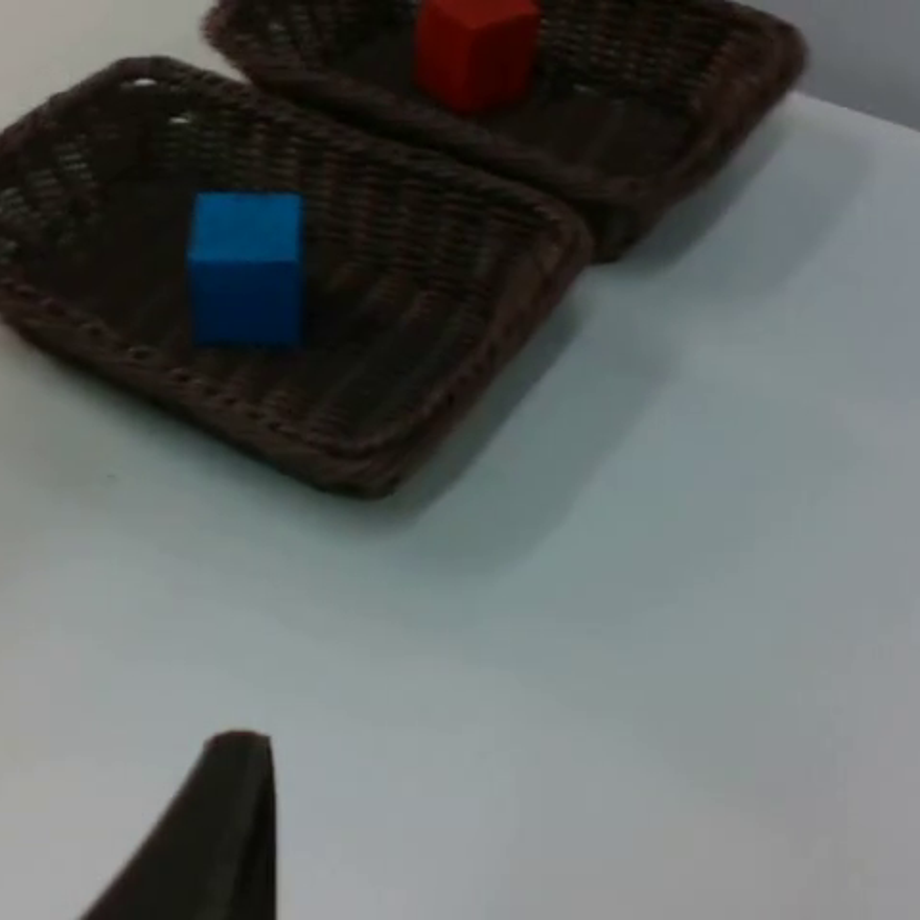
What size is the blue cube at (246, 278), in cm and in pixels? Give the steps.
Real span ≈ 6.9 cm
Endpoints: (246, 194), (246, 344)
Span in the image = 344 − 194 = 150 px
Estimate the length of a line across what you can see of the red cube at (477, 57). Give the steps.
Real span ≈ 6.6 cm
Endpoints: (416, 57), (533, 57)
Span in the image = 533 − 416 = 117 px
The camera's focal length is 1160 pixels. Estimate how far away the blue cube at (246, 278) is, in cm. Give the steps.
Depth = focal length × real span / span in the image = 1160 × 6.9 / 150 = 53.4 cm
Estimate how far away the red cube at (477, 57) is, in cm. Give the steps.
Depth = focal length × real span / span in the image = 1160 × 6.6 / 117 = 65.4 cm
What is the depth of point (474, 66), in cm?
64.5
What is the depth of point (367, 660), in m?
0.454
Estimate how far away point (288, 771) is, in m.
0.424
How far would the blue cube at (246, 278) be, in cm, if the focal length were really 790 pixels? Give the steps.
Depth = focal length × real span / span in the image = 790 × 6.9 / 150 = 36.3 cm
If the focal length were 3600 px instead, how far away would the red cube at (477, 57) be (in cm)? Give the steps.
Depth = focal length × real span / span in the image = 3600 × 6.6 / 117 = 203.1 cm
